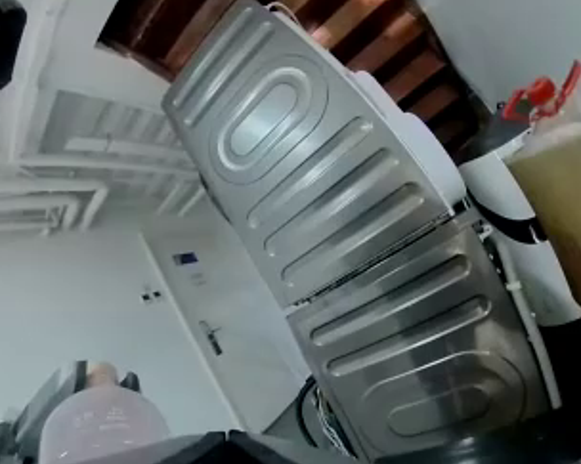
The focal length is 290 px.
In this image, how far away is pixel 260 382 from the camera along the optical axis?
7.702 ft

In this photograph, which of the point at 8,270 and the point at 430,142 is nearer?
the point at 430,142

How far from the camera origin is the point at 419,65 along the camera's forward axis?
1.743 metres

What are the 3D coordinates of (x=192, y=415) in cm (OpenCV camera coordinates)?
(-65.6, 128.2, 167.3)

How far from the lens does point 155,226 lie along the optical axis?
99.76 inches

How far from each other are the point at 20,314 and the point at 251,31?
1877 millimetres

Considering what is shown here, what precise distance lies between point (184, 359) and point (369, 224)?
73.11 inches

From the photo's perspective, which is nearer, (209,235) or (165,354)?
(165,354)

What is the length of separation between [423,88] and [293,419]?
266.6 centimetres

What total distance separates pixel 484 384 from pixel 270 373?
228.9 centimetres

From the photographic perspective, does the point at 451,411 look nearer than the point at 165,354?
Yes

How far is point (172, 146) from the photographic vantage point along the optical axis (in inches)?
81.73

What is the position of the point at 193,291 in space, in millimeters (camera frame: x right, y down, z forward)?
(-851, 518, 2415)

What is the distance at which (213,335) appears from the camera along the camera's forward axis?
2.273 metres

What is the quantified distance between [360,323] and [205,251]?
240.3cm

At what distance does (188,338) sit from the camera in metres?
2.056

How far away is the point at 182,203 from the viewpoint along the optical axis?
108.96 inches

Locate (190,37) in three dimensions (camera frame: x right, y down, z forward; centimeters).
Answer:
(-48.0, -105.8, 136.6)

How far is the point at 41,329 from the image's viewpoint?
125.5 cm

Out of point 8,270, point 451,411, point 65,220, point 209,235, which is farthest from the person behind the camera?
point 209,235

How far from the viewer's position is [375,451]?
65.3cm

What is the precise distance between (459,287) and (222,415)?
2001 millimetres

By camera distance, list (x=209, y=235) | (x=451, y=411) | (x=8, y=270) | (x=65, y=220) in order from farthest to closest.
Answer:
1. (x=209, y=235)
2. (x=65, y=220)
3. (x=8, y=270)
4. (x=451, y=411)
